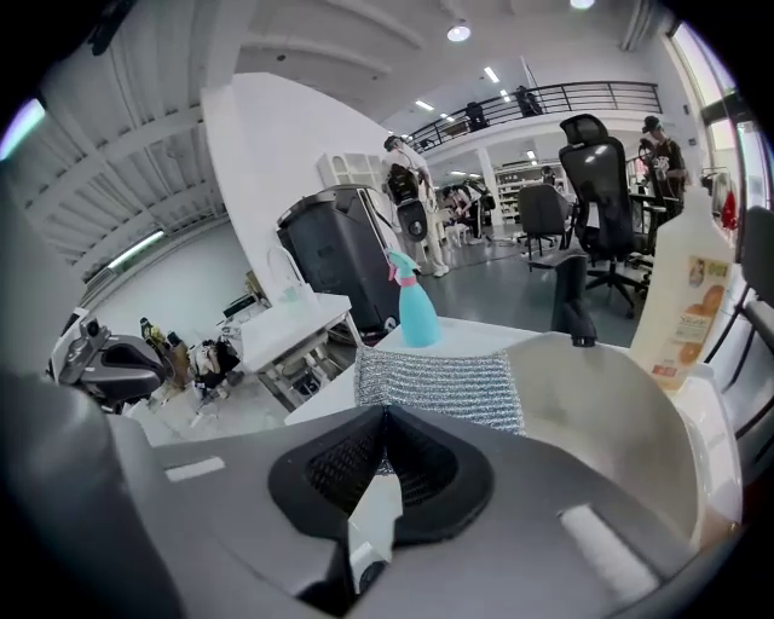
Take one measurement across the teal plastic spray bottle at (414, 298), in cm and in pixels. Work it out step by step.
Actual span ≈ 19.4 cm
Opposite edges: (404, 254), (425, 346)
Span in pixels = √((425 − 404)² + (346 − 254)²) = 94 px
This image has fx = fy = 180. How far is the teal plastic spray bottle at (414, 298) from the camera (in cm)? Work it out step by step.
Depth = focal length × actual span / span in pixels = 180 × 19.4 / 94 = 37.1 cm
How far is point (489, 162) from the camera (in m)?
3.69
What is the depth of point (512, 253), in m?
2.20
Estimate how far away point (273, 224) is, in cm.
113.5
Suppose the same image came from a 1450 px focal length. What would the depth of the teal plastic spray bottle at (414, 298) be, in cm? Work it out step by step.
Depth = focal length × actual span / span in pixels = 1450 × 19.4 / 94 = 299.3 cm
